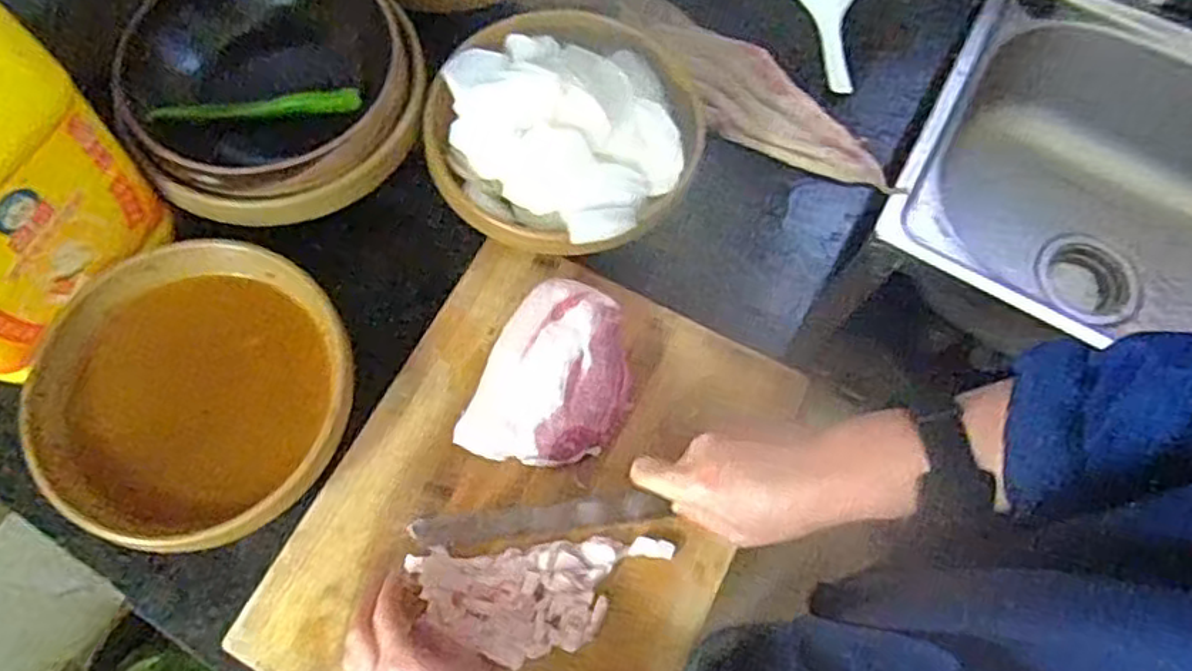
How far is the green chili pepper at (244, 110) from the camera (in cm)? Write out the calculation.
Edge pixels: (147, 114), (363, 100)
Physical span ≈ 18.0 cm
Span in pixels = sqrt((363 - 147)^2 + (114 - 100)^2) = 216 px
Focal length ≈ 810 px
Depth = focal length * physical span / span in pixels = 810 * 18.0 / 216 = 67.5 cm
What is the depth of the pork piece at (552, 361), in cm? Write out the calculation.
Edge pixels: (547, 279), (547, 467)
Physical span ≈ 14.2 cm
Span in pixels = 467 - 279 = 188 px
Depth = focal length * physical span / span in pixels = 810 * 14.2 / 188 = 61.2 cm
